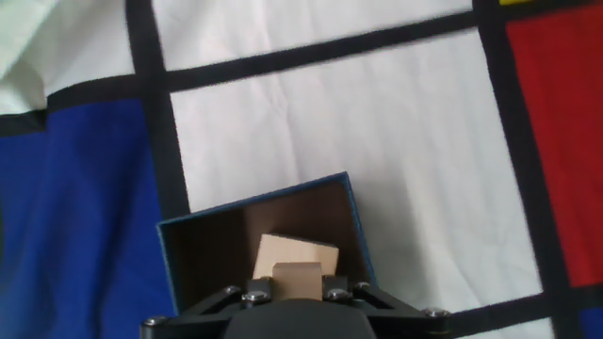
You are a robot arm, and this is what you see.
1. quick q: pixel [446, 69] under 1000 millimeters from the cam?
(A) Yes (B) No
(A)
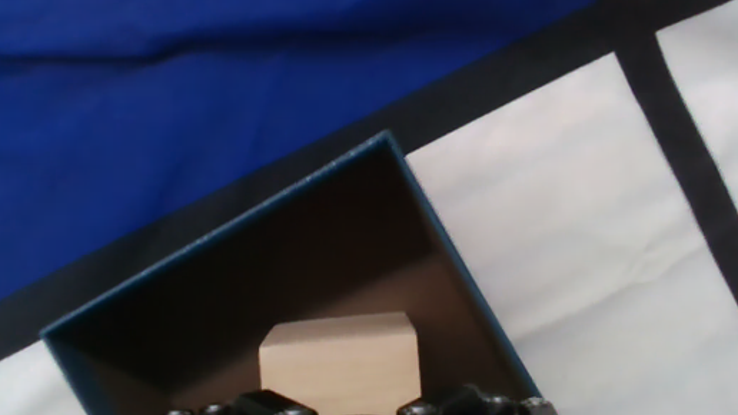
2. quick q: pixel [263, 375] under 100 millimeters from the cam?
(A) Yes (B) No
(B)
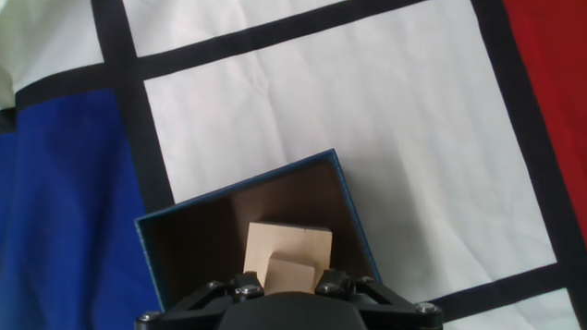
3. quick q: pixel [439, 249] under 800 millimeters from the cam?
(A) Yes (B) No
(A)
